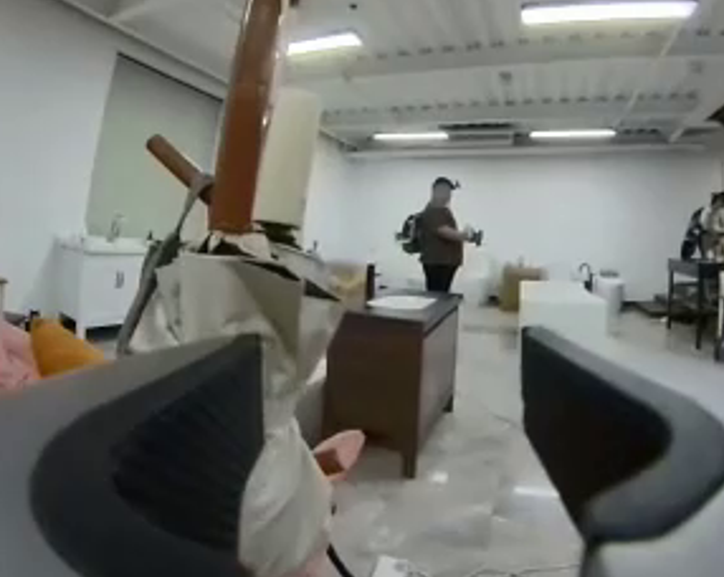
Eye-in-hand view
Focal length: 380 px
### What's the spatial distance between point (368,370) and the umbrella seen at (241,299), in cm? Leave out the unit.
162.6

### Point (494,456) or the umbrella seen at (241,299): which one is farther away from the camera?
point (494,456)

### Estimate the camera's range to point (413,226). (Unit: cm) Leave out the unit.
339.9

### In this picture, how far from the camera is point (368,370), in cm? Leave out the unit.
176.4

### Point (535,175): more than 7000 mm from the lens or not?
No.

